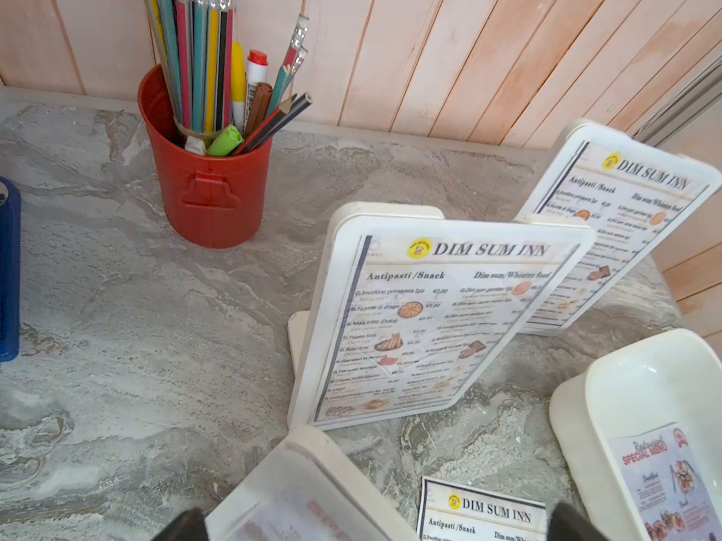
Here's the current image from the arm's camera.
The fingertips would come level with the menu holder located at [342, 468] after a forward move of 2.7 centimetres.
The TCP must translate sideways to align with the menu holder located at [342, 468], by 1.1 centimetres to the left.
